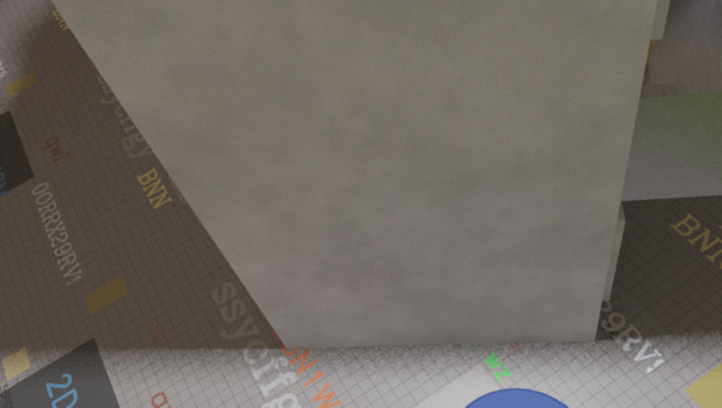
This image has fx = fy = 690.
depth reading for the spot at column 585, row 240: 380 millimetres
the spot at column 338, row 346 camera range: 517 millimetres
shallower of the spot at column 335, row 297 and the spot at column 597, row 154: the spot at column 597, row 154
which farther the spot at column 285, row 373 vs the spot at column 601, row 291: the spot at column 285, row 373
